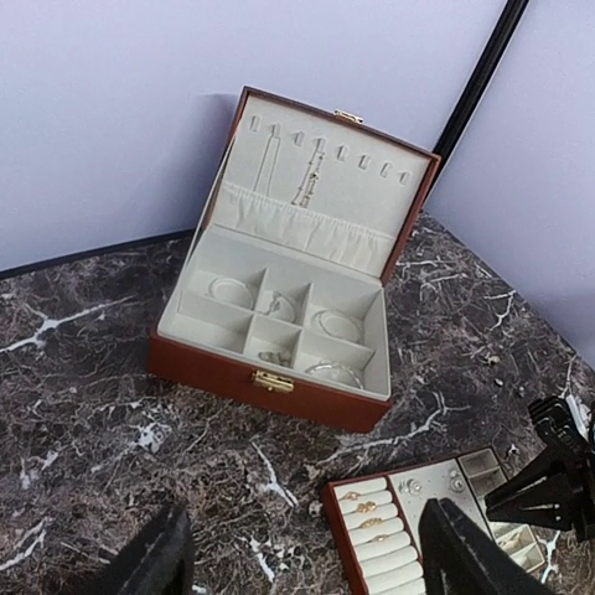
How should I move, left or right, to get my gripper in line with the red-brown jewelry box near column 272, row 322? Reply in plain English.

With respect to the fingers, the red-brown jewelry box near column 272, row 322 is located on the left.

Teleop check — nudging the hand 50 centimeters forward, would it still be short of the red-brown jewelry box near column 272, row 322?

Nope.

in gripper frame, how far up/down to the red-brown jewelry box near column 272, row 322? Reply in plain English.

The gripper's vertical error to the red-brown jewelry box near column 272, row 322, expressed in its own frame, is 11.6 centimeters down.

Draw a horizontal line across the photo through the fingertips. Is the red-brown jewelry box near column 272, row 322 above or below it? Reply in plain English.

The red-brown jewelry box near column 272, row 322 appears above the fingertips in the photo.

